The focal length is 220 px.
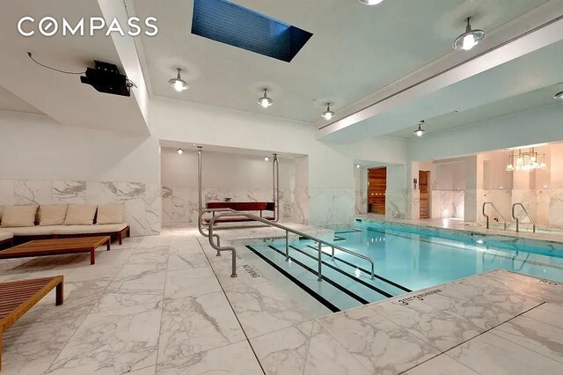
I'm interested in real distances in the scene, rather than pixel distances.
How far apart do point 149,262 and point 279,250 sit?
8.21 ft

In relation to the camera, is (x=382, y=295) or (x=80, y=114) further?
(x=80, y=114)

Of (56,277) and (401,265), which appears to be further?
(401,265)

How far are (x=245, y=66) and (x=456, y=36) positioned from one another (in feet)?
9.90

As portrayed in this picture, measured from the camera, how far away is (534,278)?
259cm

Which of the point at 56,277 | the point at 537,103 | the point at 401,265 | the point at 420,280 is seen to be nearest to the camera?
the point at 56,277

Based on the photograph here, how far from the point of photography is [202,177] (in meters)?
7.45

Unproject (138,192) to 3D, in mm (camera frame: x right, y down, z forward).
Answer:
(-3163, 107, 4852)

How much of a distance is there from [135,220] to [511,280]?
6.31m

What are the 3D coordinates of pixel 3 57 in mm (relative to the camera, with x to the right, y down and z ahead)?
(-2867, -1336, 2258)

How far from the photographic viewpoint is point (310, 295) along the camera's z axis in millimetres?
2893

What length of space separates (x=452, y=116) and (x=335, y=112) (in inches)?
124

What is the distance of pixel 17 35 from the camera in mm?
1948

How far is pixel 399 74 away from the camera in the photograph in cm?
385

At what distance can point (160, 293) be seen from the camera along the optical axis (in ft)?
6.88

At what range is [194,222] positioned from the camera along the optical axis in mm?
7188

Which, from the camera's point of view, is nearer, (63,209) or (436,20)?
(436,20)

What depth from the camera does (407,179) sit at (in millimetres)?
8344

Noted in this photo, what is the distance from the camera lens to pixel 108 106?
11.4 ft

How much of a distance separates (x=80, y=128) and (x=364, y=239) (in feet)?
23.7

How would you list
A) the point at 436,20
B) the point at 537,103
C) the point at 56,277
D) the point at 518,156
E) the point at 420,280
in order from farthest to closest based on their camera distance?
the point at 518,156
the point at 537,103
the point at 420,280
the point at 436,20
the point at 56,277

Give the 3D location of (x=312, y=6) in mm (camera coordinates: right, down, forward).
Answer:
(357, -2064, 2504)

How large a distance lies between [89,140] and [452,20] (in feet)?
21.2
